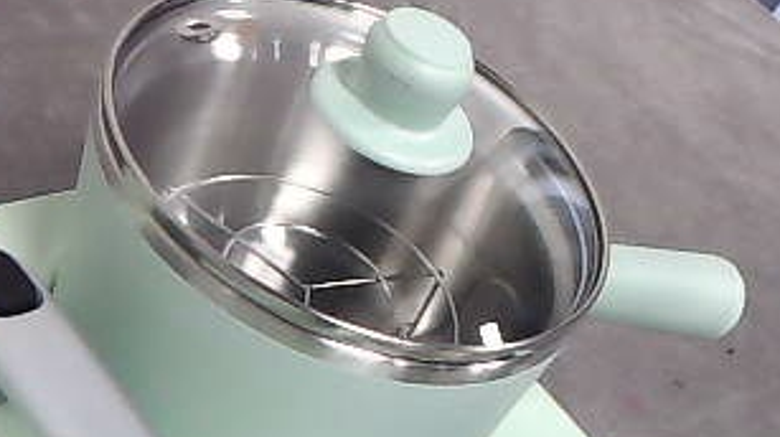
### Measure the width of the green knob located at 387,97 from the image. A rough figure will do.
42 mm

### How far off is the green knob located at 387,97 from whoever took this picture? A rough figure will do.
310 mm

